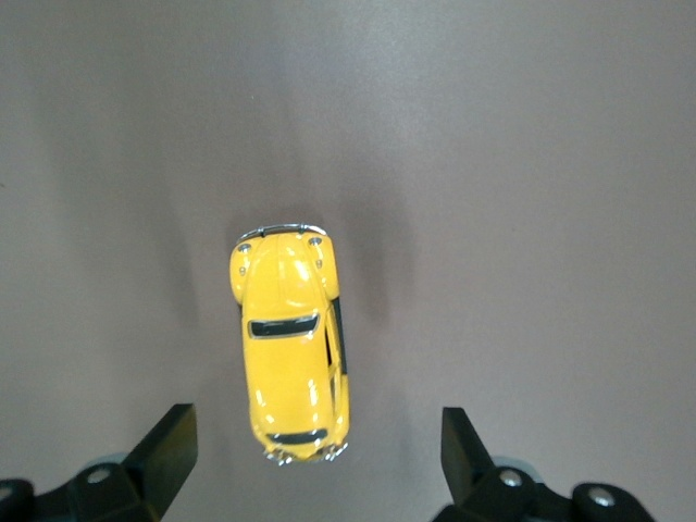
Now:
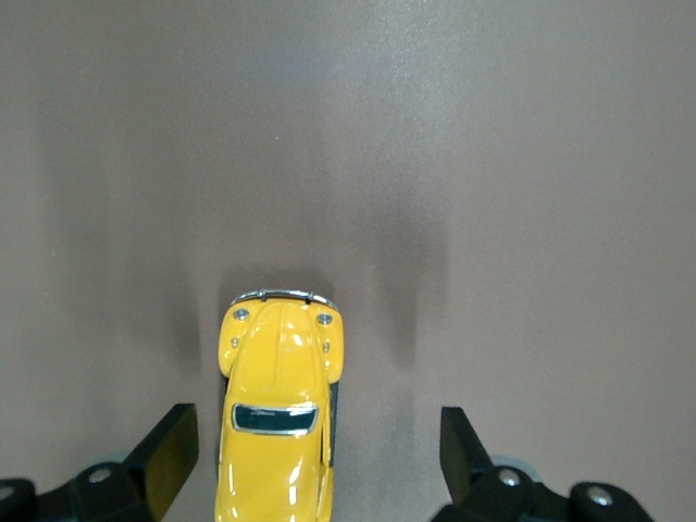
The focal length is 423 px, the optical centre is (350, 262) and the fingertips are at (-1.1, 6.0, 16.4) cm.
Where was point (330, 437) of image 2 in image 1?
[338, 344]
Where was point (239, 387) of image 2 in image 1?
[252, 306]
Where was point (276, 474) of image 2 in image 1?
[294, 374]
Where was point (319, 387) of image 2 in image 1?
[318, 297]
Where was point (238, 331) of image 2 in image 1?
[244, 261]
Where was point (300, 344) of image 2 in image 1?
[297, 264]
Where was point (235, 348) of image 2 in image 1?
[243, 276]
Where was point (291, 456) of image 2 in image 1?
[303, 355]
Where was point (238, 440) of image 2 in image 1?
[257, 348]
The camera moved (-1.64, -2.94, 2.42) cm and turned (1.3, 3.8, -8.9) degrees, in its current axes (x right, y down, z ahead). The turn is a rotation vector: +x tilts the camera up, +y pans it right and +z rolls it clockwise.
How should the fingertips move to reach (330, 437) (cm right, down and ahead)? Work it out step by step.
In image 1: (338, 344)
Lens distortion: small
Corrected for the turn = (338, 344) rotated by (-1.3, -3.8, 8.9) degrees = (296, 349)
Parallax in y = 349 - 437 = -88 px
Pixels from centre = 349 - 262 = 87 px
Depth = (focal length × move down - pixels from centre × move ahead) / parallax = (423 × (-2.94) - 87 × 2.42) / (-88) = (-1243.62 - 210.54) / (-88) = -1454.16 / (-88) = 16.5 cm
Right of the camera = (x - centre x) × depth / focal length = (330 - 350) × 16.5 / 423 = -0.8 cm
Down from the camera = (y - centre y) × depth / focal length = (437 - 262) × 16.5 / 423 = 6.8 cm
From the fingertips = (right, down, depth) - fingertips = (-0.8, 6.8, 16.5) - (-1.1, 6.0, 16.4) = (0.3, 0.8, 0.1) cm
Would closing now pinch that exact spot? yes
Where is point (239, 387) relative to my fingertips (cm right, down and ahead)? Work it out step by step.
In image 1: (252, 306)
Lens distortion: small
Corrected for the turn = (252, 306) rotated by (-1.3, -3.8, 8.9) degrees = (215, 298)
Parallax in y = 298 - 387 = -89 px
Pixels from centre = 298 - 262 = 36 px
Depth = (focal length × move down - pixels from centre × move ahead) / parallax = (423 × (-2.94) - 36 × 2.42) / (-89) = (-1243.62 - 87.12) / (-89) = -1330.74 / (-89) = 15.0 cm
Right of the camera = (x - centre x) × depth / focal length = (239 - 350) × 15.0 / 423 = -3.9 cm
Down from the camera = (y - centre y) × depth / focal length = (387 - 262) × 15.0 / 423 = 4.4 cm
From the fingertips = (right, down, depth) - fingertips = (-3.9, 4.4, 15.0) - (-1.1, 6.0, 16.4) = (-2.8, -1.6, -1.4) cm
Would closing now pinch that exact spot? maybe
